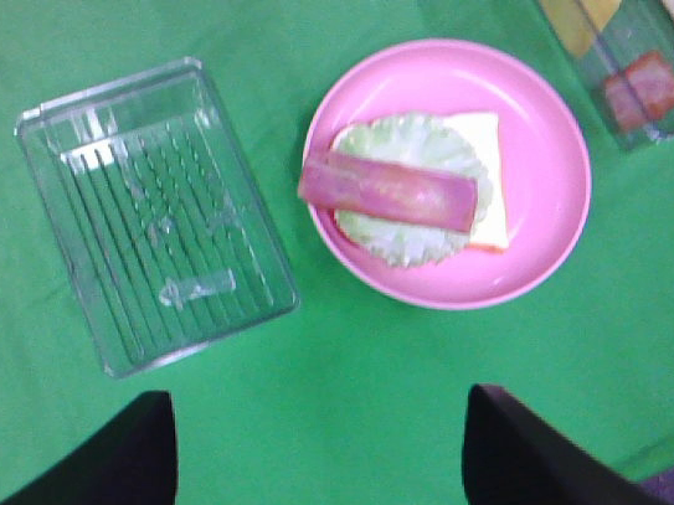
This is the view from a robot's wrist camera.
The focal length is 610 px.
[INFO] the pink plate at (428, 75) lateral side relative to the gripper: right
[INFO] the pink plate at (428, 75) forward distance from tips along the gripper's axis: 39.6 cm
